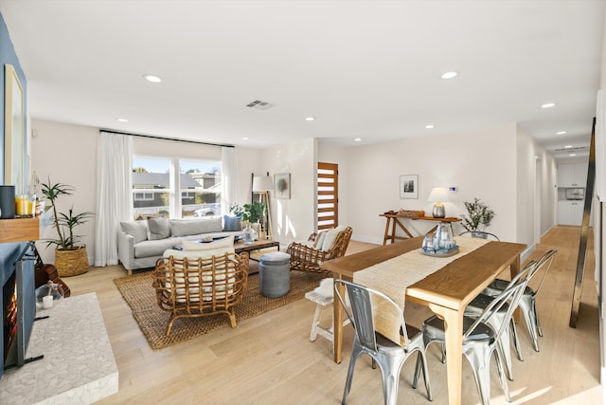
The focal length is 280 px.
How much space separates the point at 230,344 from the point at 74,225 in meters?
4.10

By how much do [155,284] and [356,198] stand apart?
565 cm

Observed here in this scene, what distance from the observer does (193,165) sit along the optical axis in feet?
20.9

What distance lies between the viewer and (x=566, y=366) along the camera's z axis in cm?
210

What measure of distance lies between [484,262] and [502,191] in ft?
11.8

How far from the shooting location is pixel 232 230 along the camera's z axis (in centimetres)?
611

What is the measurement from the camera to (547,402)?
5.80 feet

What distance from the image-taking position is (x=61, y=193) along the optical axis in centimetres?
475

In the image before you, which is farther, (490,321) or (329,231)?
(329,231)

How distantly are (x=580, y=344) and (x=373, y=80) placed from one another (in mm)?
3030

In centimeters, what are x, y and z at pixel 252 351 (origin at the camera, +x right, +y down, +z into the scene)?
(-43, 126, 236)

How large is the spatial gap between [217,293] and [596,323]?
12.2 feet

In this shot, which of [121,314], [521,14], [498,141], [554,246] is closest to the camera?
[521,14]

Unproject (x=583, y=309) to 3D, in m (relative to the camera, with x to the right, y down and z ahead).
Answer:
(3.11, 1.19, 3.08)

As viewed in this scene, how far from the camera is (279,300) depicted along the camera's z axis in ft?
11.2

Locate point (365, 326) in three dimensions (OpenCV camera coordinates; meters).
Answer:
(0.36, 0.73, 1.63)

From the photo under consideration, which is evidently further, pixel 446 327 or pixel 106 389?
pixel 106 389

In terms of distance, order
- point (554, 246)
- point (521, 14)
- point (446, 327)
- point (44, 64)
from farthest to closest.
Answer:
point (554, 246), point (44, 64), point (521, 14), point (446, 327)

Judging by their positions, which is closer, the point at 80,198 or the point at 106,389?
the point at 106,389

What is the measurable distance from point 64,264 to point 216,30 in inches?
176

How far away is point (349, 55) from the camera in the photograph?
2.38m

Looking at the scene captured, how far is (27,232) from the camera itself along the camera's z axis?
145 cm

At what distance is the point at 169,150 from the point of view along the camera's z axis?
5965 millimetres
